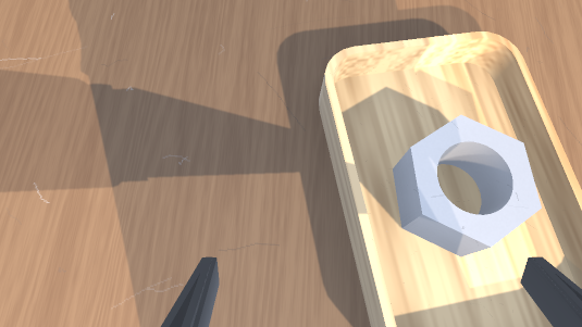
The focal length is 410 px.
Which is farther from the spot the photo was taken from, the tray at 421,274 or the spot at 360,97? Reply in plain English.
The spot at 360,97 is the more distant one.

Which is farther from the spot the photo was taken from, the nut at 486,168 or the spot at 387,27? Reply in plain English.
The spot at 387,27 is the more distant one.

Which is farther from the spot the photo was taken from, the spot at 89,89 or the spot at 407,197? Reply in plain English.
The spot at 89,89 is the more distant one.

